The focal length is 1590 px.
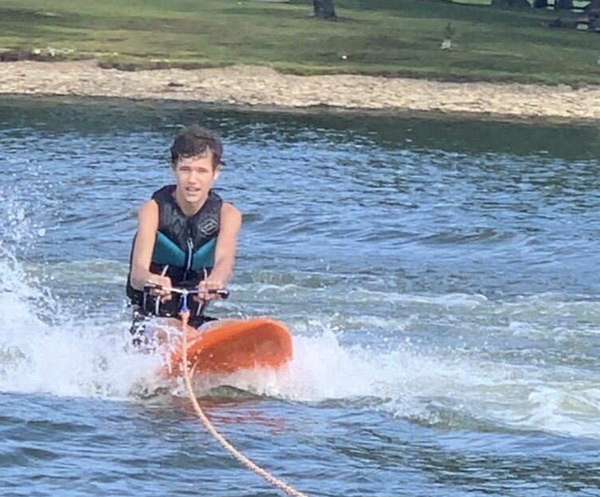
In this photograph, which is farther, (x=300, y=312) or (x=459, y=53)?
(x=459, y=53)

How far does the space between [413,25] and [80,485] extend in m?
34.0

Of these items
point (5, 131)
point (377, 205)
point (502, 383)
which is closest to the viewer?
point (502, 383)

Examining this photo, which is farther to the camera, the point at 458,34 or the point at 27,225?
the point at 458,34

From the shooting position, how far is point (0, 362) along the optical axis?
968cm

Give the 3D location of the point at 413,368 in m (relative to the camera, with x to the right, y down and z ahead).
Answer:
(0.71, 0.75, 9.96)

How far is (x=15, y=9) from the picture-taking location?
3941 cm

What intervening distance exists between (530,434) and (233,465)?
5.80 ft

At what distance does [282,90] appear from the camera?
100ft

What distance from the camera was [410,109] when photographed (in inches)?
1178

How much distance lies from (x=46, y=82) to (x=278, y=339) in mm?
22017

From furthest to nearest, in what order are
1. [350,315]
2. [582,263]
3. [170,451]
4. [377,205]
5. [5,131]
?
1. [5,131]
2. [377,205]
3. [582,263]
4. [350,315]
5. [170,451]

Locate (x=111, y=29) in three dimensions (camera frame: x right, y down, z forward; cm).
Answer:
(-437, -508, 3694)

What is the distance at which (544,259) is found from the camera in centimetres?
1498

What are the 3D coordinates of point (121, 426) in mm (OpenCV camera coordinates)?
(-931, 924, 8288)

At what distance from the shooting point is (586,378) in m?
9.80

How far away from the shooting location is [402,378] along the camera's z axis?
9679 millimetres

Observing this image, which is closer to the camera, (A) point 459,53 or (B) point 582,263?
(B) point 582,263

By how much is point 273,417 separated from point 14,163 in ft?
41.4

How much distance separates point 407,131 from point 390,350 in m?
16.0

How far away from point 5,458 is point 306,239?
27.7ft

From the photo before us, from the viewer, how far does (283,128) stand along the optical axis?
26.1 m

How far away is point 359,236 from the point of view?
16.1 meters
